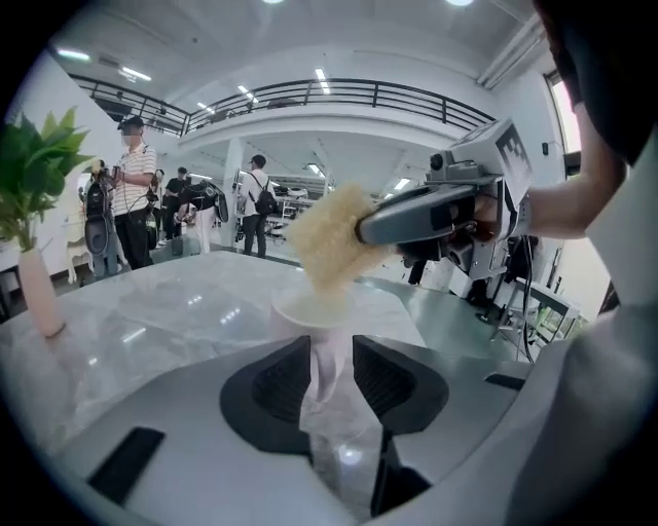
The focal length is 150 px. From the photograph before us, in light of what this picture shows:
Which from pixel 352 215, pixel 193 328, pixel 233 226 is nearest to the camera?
pixel 352 215

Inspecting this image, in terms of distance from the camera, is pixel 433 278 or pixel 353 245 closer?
pixel 353 245

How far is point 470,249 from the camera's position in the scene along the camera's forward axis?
0.408ft

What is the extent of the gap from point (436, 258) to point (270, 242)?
10.169 ft

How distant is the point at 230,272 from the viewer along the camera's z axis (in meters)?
0.366

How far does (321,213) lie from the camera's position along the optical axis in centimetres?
12.7

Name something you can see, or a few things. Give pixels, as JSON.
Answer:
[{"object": "cup", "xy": [327, 362]}]

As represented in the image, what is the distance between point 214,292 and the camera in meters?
0.269

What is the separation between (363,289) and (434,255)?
0.288 m

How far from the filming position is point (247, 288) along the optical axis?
12.37 inches

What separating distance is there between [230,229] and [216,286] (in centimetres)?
309.8

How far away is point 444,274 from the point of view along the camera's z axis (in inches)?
111.57

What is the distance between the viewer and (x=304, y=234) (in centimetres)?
12.8

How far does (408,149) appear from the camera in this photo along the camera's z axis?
2.126 meters

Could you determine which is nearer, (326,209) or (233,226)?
(326,209)

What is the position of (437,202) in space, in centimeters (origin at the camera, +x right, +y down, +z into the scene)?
(8.1, -4.4, 9.9)

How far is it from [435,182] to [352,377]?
0.244 m

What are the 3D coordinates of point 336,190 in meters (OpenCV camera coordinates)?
(0.006, -0.060, 0.125)
